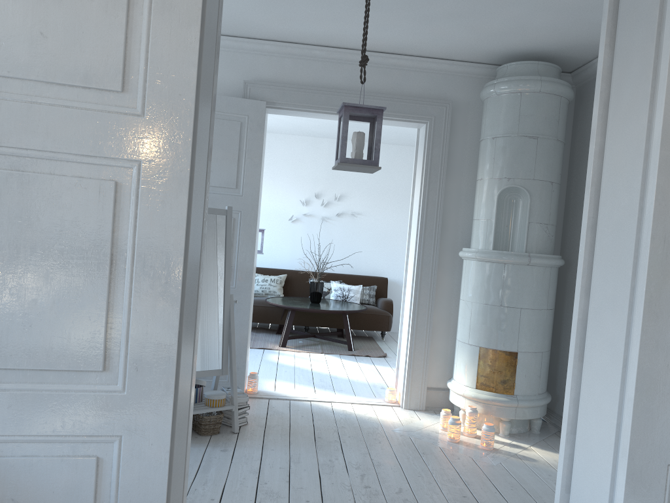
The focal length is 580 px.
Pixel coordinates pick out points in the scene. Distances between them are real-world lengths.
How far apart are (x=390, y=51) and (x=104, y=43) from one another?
3.38 metres

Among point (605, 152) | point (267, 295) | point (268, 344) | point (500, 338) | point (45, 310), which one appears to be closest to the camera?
point (45, 310)

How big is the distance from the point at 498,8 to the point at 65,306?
10.3ft

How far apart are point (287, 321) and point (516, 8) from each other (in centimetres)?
443

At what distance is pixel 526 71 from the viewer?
4.22 m

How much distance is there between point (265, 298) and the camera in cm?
737

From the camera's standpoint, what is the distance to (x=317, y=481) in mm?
3181

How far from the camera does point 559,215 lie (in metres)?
4.80

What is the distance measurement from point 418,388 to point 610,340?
9.97 ft

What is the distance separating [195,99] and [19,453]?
1.01 meters

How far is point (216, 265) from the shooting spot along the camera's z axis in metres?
3.89

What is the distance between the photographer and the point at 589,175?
1976mm

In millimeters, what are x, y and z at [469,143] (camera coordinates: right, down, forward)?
(1094, -962, 4718)

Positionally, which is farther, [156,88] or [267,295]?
[267,295]

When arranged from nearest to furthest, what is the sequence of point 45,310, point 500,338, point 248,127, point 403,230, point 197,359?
point 45,310 < point 197,359 < point 500,338 < point 248,127 < point 403,230

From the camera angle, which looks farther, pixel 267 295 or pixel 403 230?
pixel 403 230

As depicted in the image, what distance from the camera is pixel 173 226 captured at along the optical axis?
1.52 m

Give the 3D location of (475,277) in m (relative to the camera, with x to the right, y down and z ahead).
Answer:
(1.04, 0.11, 4.32)

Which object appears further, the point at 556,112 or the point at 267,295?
the point at 267,295

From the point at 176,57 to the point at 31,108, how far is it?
0.38m

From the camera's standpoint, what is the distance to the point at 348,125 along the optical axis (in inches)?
117

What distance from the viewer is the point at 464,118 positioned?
4707mm

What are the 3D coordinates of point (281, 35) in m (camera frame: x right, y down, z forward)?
(-0.40, -1.69, 4.33)
